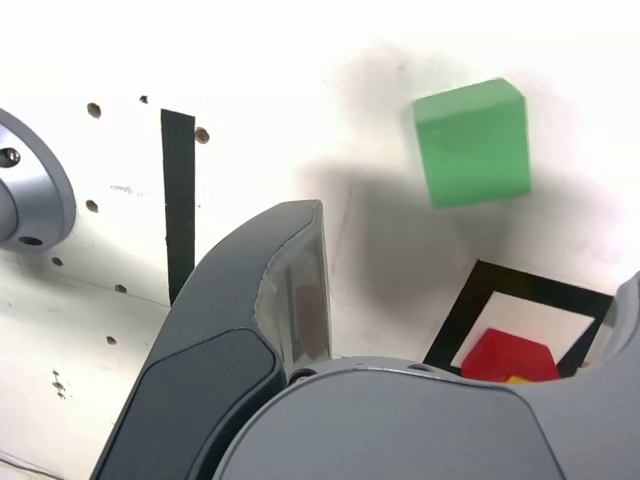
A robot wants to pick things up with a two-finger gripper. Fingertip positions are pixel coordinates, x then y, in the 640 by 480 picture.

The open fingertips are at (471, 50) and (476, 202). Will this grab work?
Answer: Yes

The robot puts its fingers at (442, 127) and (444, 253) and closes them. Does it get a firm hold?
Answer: No

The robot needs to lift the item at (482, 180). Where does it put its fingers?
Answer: [[396, 151], [538, 118]]

